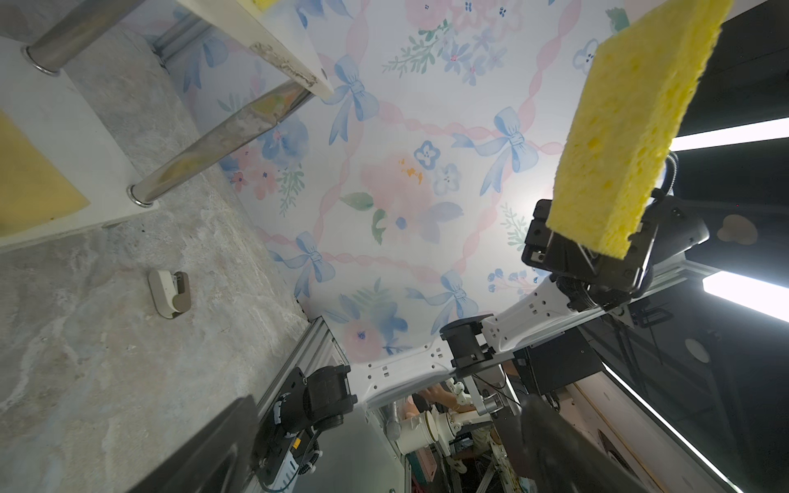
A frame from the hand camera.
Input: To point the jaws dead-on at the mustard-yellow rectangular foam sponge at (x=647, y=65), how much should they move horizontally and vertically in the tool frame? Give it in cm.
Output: right by 13.2 cm, up by 10.4 cm
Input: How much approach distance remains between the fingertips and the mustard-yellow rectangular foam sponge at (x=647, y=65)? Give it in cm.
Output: approximately 10.3 cm
